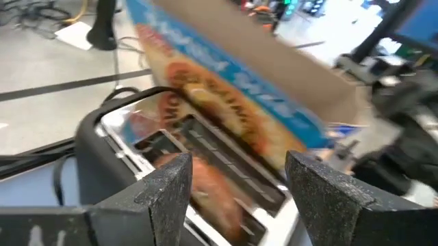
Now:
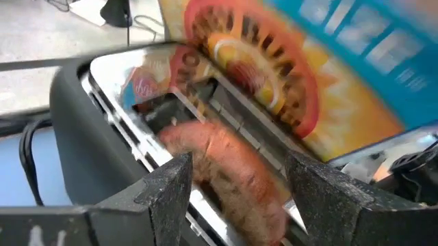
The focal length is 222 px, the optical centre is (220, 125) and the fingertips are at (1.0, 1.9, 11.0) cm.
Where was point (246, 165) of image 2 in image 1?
[213, 179]
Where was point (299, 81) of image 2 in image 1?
[248, 118]
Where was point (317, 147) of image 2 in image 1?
[270, 159]
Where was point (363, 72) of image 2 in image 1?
[277, 116]
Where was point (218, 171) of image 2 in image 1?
[194, 184]
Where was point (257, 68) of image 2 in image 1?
[220, 108]
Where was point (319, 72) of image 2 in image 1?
[256, 114]
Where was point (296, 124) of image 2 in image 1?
[253, 144]
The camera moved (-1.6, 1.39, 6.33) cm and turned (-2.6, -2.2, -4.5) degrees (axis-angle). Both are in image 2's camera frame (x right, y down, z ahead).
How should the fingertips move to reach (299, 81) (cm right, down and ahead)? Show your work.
In image 1: (248, 118)
Lens distortion: small
Without the rotation = (248, 118) rotated by (2.6, 2.2, 4.5) degrees = (258, 110)
Shift in x = 258 - 299 = -41 px
Pixels from centre = 258 - 220 = 38 px
Depth = (focal length × move right - pixels from centre × move ahead) / shift = (222 × (-1.6) - 38 × 6.33) / (-41) = (-355.2 - 240.54) / (-41) = -595.74 / (-41) = 14.5 cm
Right of the camera = (x - centre x) × depth / focal length = (299 - 220) × 14.5 / 222 = 5.2 cm
Down from the camera = (y - centre y) × depth / focal length = (81 - 125) × 14.5 / 222 = -2.9 cm
Offset = (right, down, depth) - fingertips = (5.2, -2.9, 14.5) - (1.0, 1.9, 11.0) = (4.2, -4.8, 3.5) cm
Between the fingers? no
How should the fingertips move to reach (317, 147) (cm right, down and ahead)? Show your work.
In image 1: (270, 159)
Lens distortion: small
Without the rotation = (270, 159) rotated by (2.6, 2.2, 4.5) degrees = (276, 153)
Shift in x = 276 - 317 = -41 px
Pixels from centre = 276 - 220 = 56 px
Depth = (focal length × move right - pixels from centre × move ahead) / shift = (222 × (-1.6) - 56 × 6.33) / (-41) = (-355.2 - 354.48) / (-41) = -709.68 / (-41) = 17.3 cm
Right of the camera = (x - centre x) × depth / focal length = (317 - 220) × 17.3 / 222 = 7.6 cm
Down from the camera = (y - centre y) × depth / focal length = (147 - 125) × 17.3 / 222 = 1.7 cm
Offset = (right, down, depth) - fingertips = (7.6, 1.7, 17.3) - (1.0, 1.9, 11.0) = (6.6, -0.2, 6.3) cm
Between the fingers? no
